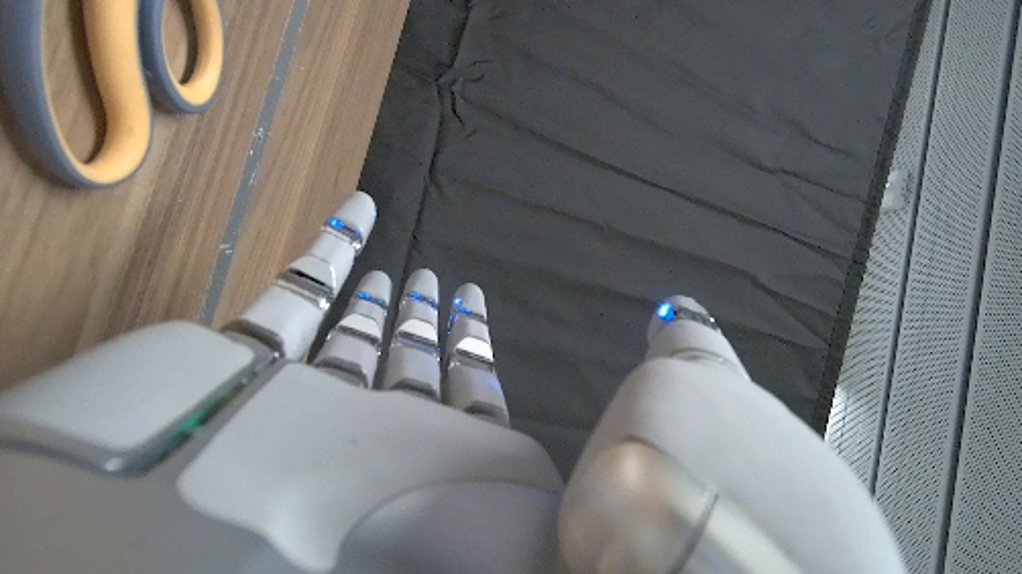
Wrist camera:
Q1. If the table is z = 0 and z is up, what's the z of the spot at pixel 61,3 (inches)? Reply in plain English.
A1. Its height is 0.0 inches.

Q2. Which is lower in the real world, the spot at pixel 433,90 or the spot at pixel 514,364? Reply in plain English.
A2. The spot at pixel 433,90 is lower.

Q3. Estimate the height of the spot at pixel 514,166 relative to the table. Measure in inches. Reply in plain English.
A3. Its height is 7.1 inches.

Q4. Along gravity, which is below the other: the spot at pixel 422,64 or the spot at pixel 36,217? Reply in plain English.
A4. It's the spot at pixel 36,217.

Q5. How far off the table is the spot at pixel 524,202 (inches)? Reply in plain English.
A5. Its height is 8.2 inches.

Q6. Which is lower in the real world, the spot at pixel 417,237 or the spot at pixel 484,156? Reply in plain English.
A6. It's the spot at pixel 417,237.

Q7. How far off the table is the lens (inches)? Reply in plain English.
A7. It's 4.7 inches up.

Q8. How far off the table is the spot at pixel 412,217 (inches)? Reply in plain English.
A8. It's 2.4 inches up.

